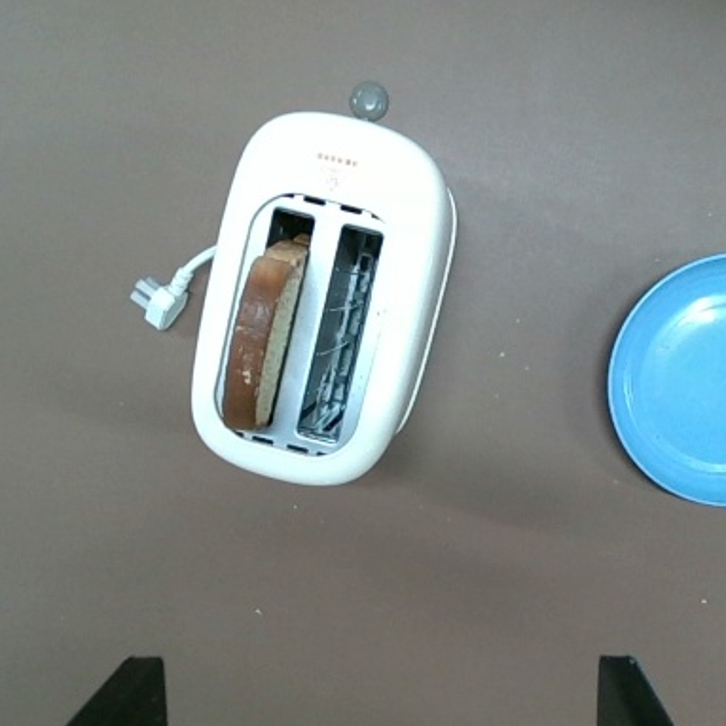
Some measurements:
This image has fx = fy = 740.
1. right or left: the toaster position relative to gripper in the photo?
Left.
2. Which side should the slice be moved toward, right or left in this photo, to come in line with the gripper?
Right.
